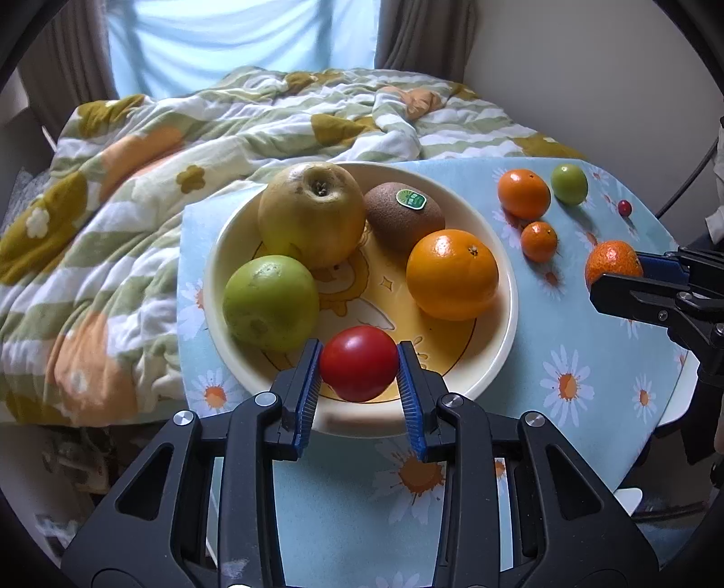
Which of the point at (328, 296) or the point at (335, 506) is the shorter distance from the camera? point at (335, 506)
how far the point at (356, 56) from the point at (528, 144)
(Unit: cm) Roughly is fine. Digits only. 106
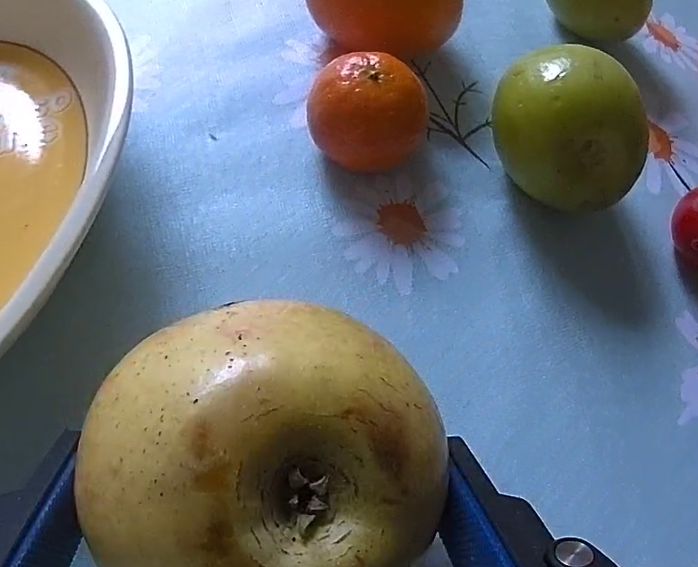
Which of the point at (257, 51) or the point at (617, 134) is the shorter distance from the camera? point at (617, 134)
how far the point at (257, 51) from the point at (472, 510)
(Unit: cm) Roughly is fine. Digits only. 17
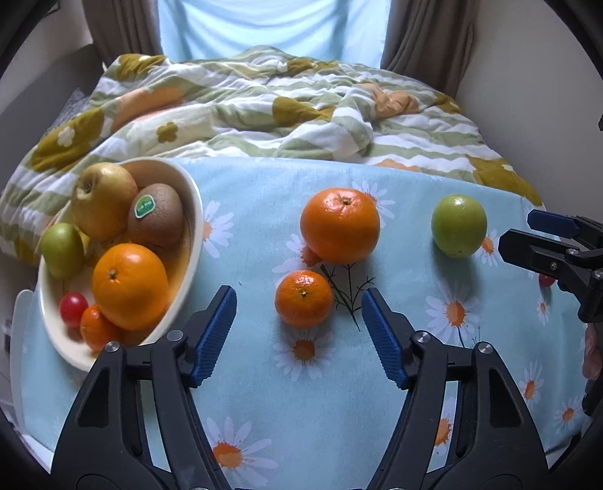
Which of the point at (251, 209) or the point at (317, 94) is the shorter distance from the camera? point at (251, 209)
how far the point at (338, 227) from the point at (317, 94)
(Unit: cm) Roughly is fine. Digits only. 70
